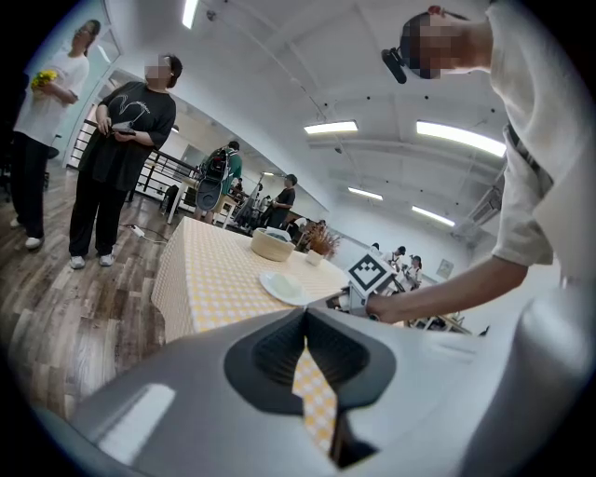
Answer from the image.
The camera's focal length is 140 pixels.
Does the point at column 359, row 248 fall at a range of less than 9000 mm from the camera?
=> Yep
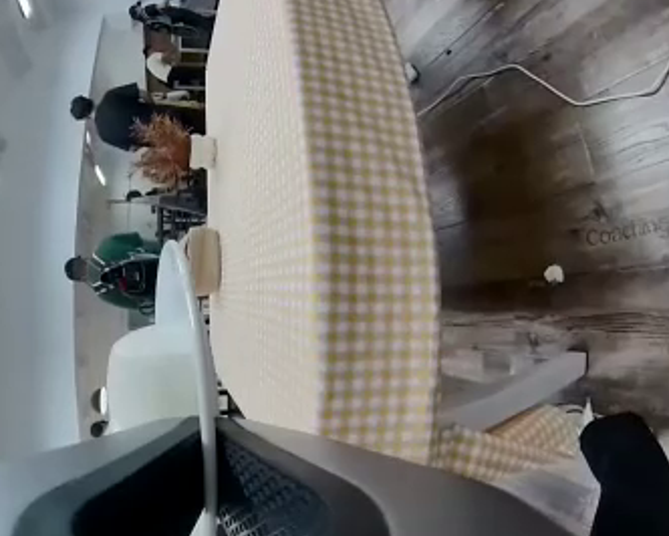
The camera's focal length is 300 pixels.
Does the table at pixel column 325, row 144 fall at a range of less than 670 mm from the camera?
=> Yep
